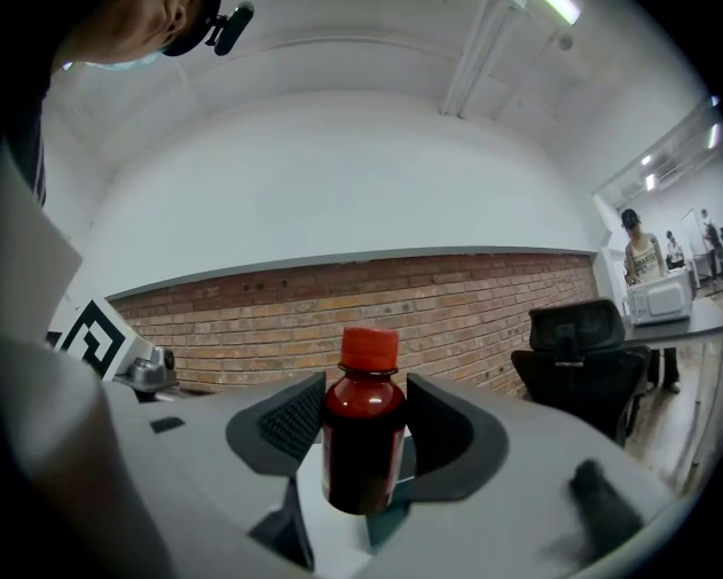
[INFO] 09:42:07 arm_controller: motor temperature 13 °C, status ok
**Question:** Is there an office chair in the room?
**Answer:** Yes, there is.

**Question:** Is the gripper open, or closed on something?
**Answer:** Closed on a bottle

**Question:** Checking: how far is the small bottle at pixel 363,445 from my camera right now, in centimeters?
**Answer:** 8.3 centimetres

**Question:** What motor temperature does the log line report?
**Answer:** 13 °C

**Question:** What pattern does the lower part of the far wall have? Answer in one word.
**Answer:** Brick

